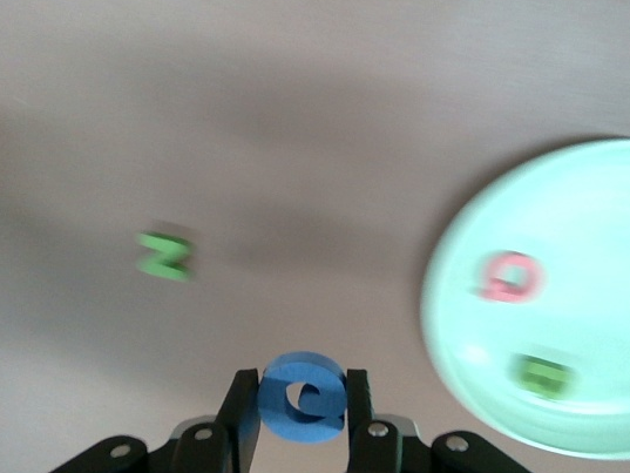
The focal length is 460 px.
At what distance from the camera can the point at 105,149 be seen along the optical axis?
30.8 centimetres

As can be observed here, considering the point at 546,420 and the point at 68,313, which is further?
the point at 68,313

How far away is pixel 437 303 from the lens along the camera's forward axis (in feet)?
0.884

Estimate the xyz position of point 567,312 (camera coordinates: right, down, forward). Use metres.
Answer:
(0.156, 0.047, 0.274)

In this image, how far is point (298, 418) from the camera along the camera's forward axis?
0.152 m

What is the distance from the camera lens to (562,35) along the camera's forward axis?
230 mm

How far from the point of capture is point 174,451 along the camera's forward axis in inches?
4.67

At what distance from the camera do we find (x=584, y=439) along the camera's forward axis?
283mm

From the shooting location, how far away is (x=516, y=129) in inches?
9.81

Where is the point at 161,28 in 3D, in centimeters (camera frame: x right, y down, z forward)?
(-9.2, -12.5, 27.3)

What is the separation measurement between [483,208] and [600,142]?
0.212 ft

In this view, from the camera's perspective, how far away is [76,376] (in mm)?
385

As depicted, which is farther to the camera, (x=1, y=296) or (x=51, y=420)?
(x=51, y=420)

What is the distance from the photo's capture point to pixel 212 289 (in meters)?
0.327

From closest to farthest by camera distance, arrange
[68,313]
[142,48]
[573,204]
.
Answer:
[573,204] → [142,48] → [68,313]

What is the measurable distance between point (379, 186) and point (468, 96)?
7.2 centimetres

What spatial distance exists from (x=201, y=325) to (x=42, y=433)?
21.2 centimetres

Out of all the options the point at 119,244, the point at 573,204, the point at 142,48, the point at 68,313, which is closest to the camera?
the point at 573,204

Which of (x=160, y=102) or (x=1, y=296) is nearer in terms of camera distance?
(x=160, y=102)

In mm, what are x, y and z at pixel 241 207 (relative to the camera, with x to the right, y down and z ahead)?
(-48, -19, 301)

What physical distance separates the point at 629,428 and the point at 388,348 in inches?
6.18

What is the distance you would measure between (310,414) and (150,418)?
28.2 cm

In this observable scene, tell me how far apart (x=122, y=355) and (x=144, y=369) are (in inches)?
0.82
